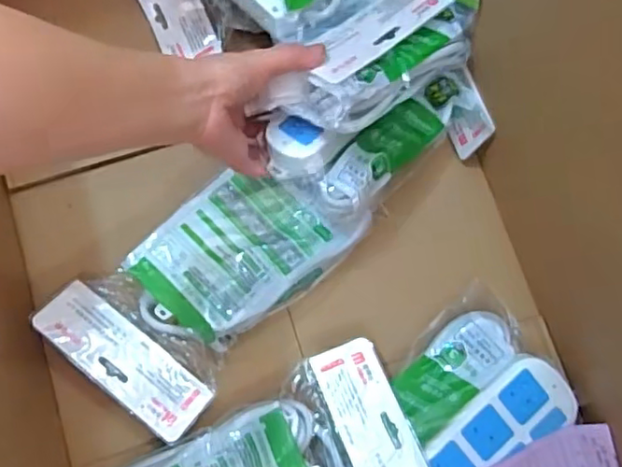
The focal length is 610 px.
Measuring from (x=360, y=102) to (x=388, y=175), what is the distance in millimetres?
77

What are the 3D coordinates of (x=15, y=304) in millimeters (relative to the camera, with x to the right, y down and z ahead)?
(-249, 60, 514)

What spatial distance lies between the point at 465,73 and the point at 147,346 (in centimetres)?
36.7

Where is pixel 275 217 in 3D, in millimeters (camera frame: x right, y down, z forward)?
(-32, -14, 537)

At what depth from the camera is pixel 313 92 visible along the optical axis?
18.43 inches

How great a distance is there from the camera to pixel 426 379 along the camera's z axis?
50.4 cm

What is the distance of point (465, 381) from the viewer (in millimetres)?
495

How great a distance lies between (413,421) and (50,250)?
35.2 cm

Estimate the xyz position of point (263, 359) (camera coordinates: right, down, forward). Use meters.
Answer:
(-0.042, 0.112, 0.546)

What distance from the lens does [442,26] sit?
0.508 m

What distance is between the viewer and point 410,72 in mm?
485

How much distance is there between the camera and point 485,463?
0.484 m

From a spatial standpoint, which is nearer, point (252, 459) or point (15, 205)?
point (252, 459)

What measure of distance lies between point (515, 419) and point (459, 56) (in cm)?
30.2

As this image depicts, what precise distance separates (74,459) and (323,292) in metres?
0.261

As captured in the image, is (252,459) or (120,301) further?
(120,301)

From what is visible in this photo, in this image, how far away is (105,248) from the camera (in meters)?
0.561

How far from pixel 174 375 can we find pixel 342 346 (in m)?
0.145

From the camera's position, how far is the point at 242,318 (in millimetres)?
506

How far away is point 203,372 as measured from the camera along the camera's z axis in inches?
20.60
